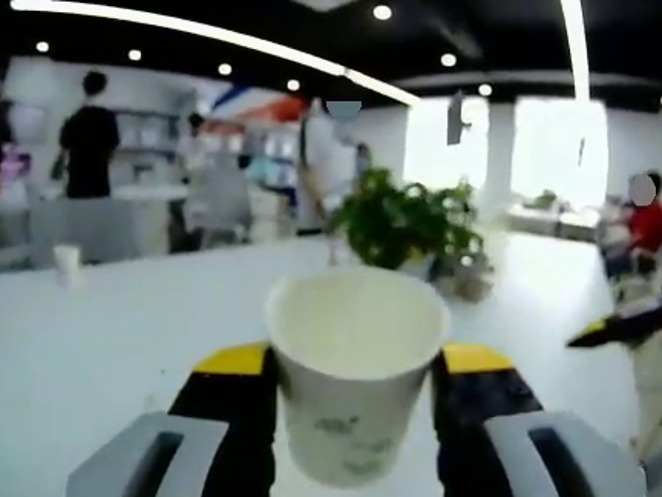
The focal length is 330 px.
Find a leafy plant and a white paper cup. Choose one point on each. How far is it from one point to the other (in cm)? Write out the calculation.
Leafy plant: pixel (393, 226), depth: about 69.6 cm
White paper cup: pixel (359, 333), depth: about 12.1 cm
Gap in the image plane: about 9.7 cm
Depth gap = 69.6 - 12.1 = 57.5 cm
Total distance = sqrt(gap in the image plane^2 + depth gap^2) = sqrt(9.7^2 + 57.5^2) = 58.3 cm
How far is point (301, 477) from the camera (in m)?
0.245
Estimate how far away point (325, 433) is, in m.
0.089
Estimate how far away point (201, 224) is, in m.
2.377
